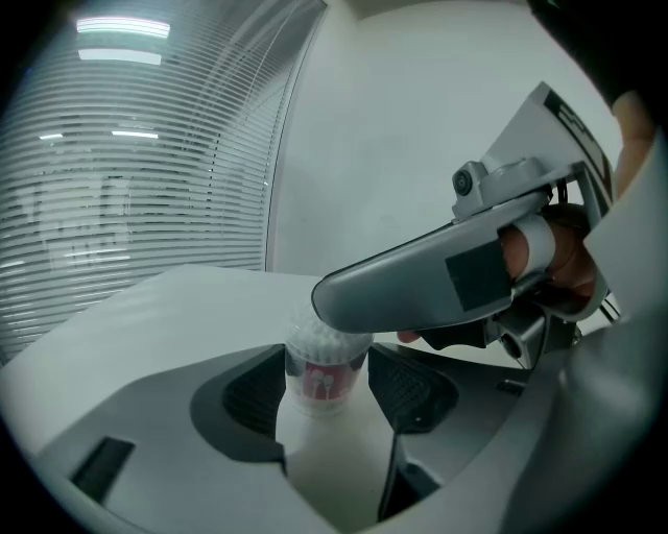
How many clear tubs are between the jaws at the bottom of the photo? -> One
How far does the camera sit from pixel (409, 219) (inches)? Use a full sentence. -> Along the camera's viewing axis, pixel (409, 219) is 19.8 inches out.
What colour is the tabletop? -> The tabletop is white.
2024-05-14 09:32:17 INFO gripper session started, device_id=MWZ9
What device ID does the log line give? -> MWZ9
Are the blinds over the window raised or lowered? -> Lowered
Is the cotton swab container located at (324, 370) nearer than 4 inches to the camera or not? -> yes
